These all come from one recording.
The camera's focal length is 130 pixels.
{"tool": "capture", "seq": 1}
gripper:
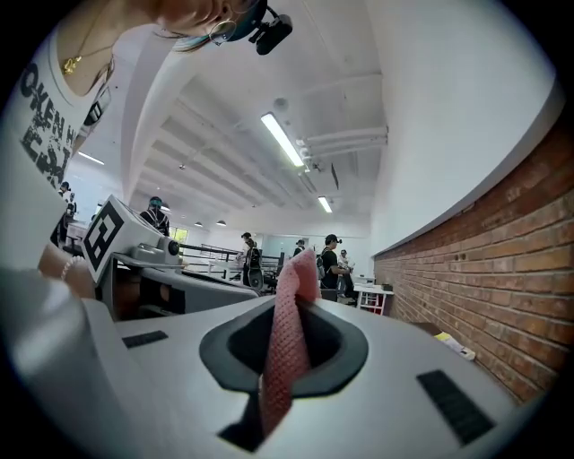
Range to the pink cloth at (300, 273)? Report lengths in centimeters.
10 cm.
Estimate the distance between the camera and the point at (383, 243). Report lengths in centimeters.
228 cm.
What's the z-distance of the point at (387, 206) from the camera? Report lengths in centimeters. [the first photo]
196 cm.
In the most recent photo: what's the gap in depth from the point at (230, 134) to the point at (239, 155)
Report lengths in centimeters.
72 cm.
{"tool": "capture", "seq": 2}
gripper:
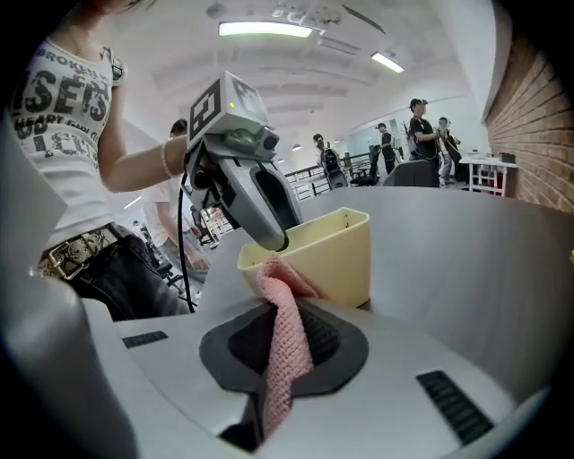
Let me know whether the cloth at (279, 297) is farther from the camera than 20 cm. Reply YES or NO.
NO.
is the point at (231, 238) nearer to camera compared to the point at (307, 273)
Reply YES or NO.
NO.
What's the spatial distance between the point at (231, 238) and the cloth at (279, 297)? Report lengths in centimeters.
53 cm.
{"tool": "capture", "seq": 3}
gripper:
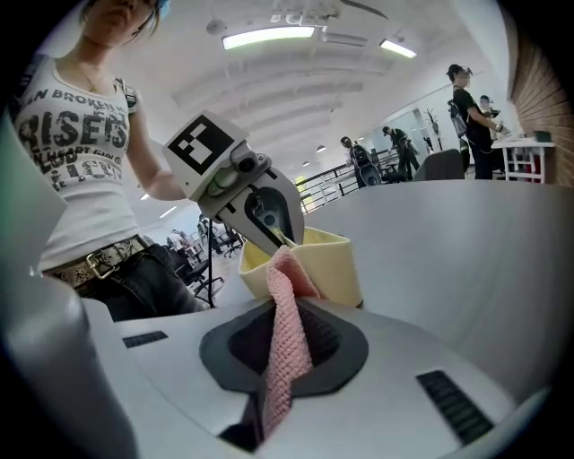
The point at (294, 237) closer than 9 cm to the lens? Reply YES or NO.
NO.
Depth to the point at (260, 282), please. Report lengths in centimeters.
12 cm.
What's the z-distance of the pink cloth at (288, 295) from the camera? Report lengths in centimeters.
10 cm.
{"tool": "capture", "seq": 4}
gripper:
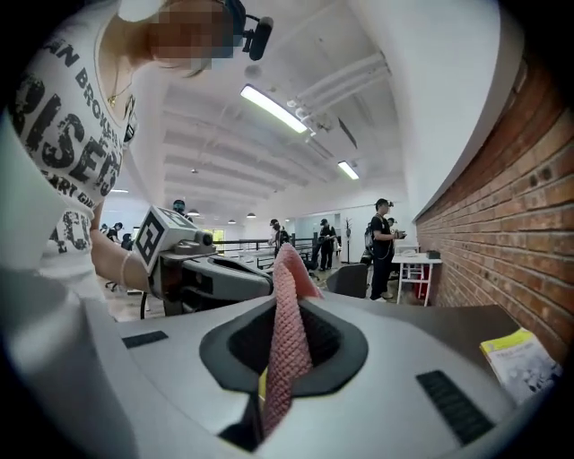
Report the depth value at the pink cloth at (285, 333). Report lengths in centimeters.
7 cm.
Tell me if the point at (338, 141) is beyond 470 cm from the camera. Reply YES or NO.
NO.
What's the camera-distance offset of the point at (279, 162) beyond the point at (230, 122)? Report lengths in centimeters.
189 cm.
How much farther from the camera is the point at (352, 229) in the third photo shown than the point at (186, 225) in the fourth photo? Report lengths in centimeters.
17 cm.
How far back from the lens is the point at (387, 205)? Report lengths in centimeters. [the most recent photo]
191 cm.
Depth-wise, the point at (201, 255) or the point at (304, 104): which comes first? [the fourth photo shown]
The point at (201, 255).
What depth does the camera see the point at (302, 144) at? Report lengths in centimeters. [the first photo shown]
194 cm.
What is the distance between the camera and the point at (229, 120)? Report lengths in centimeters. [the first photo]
201 cm.
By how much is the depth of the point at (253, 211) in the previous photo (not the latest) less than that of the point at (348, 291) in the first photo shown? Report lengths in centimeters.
287 cm.
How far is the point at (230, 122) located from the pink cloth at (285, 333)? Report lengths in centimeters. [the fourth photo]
339 cm.
